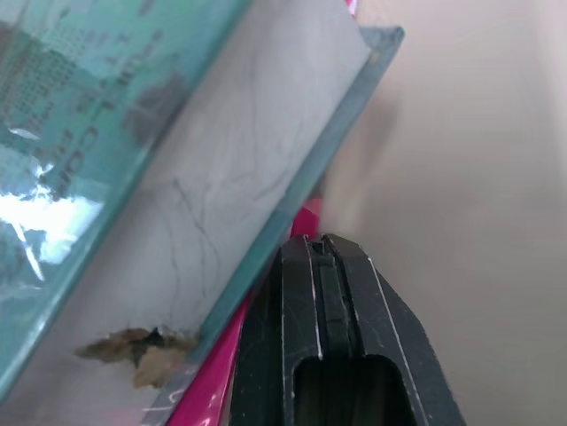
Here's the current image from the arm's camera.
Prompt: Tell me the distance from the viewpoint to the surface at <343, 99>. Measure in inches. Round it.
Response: 3

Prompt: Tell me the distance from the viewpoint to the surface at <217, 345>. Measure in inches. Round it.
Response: 3

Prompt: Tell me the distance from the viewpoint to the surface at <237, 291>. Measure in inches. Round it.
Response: 3

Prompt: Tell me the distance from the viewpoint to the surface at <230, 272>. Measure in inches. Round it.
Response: 3

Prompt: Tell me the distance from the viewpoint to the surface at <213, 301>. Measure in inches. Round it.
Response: 3

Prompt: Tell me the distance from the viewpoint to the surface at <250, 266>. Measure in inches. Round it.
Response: 3

